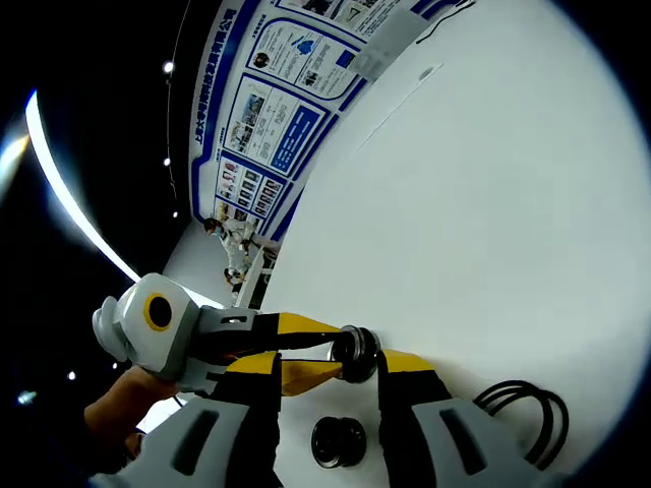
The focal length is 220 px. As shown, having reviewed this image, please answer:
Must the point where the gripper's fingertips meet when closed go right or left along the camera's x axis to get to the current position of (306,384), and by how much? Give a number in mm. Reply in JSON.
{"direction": "left", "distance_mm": 19}

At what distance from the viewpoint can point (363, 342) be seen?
0.134 metres

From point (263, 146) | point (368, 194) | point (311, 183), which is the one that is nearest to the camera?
point (368, 194)

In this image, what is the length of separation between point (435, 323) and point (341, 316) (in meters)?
0.113

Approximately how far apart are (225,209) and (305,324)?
393.6 cm

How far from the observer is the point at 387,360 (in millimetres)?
91

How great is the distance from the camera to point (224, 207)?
11.463 ft

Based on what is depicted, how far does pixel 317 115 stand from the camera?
6.432ft

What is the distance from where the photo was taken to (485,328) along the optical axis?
0.078m

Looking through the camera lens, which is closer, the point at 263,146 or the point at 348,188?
the point at 348,188

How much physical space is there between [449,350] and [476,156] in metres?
0.134

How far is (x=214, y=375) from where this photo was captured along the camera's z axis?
0.123m

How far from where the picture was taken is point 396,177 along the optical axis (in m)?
0.225

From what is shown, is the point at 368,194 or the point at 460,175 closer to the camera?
the point at 460,175

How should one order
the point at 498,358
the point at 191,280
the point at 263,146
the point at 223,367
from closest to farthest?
1. the point at 498,358
2. the point at 223,367
3. the point at 263,146
4. the point at 191,280

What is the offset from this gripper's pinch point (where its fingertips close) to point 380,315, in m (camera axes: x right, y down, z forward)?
(0.035, -0.013, 0.029)

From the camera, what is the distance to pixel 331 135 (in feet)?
7.097

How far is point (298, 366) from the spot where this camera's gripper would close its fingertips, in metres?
0.028

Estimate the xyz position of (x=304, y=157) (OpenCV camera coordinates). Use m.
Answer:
(-0.310, -1.168, 2.474)

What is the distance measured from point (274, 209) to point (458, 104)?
11.191 ft

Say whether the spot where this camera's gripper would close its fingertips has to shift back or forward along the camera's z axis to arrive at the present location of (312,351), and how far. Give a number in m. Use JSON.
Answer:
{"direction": "forward", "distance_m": 0.100}

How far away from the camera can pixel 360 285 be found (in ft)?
0.654

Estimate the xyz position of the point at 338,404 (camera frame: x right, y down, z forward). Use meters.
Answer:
(0.007, 0.124, 0.143)

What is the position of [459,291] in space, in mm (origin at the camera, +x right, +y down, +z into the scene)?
(72, 22, 103)

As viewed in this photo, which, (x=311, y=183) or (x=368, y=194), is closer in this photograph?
(x=368, y=194)

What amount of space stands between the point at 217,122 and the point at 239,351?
2868mm

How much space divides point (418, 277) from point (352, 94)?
2214 millimetres
